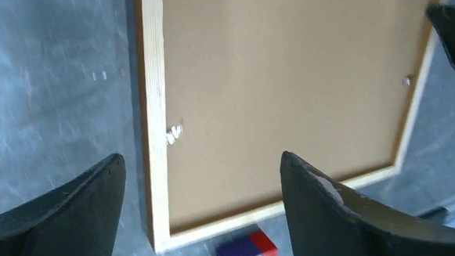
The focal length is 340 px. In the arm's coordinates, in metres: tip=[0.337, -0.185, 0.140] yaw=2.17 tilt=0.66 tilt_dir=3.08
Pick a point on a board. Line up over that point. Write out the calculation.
Board: at (287, 38)
Going straight down, the gripper lands at: (129, 86)
Error right in the picture ≈ 0.147 m
Error up in the picture ≈ 0.026 m
Picture right, in the arm's axes = (cos(yaw), sin(yaw)) = (cos(2.17), sin(2.17)) = (-0.564, 0.826)
Picture up, in the arm's axes = (-sin(yaw), cos(yaw)) = (-0.826, -0.564)
Move = error right × picture right + error up × picture up = 0.147 × (-0.564, 0.826) + 0.026 × (-0.826, -0.564) = (-0.104, 0.107) m
Target = tip + move = (0.337, -0.185) + (-0.104, 0.107) = (0.233, -0.078) m
Length of the move = √((-0.104)² + 0.107²) = 0.149 m
Lined up already (within 0.02 m)? 0.149 ≥ 0.02, so no
